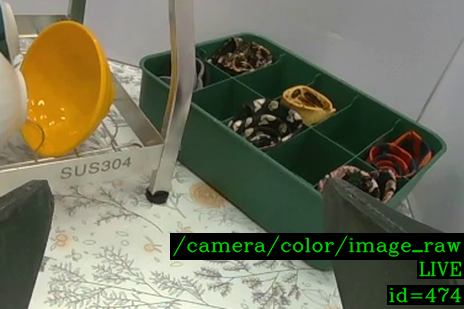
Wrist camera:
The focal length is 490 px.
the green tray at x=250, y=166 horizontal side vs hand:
right
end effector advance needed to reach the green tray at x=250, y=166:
193 millimetres
